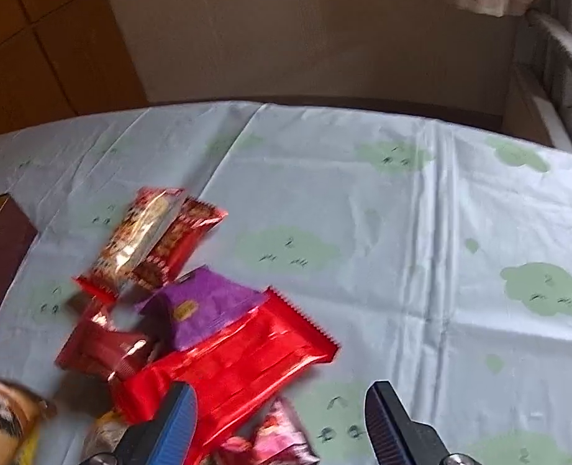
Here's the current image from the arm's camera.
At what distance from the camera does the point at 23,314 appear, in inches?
10.3 in.
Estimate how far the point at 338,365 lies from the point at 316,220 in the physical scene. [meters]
0.112 m.
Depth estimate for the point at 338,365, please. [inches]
7.9 in.
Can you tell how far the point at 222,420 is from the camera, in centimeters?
15.7 cm.
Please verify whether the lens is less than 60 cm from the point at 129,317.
Yes.
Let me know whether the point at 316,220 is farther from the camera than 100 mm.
Yes.
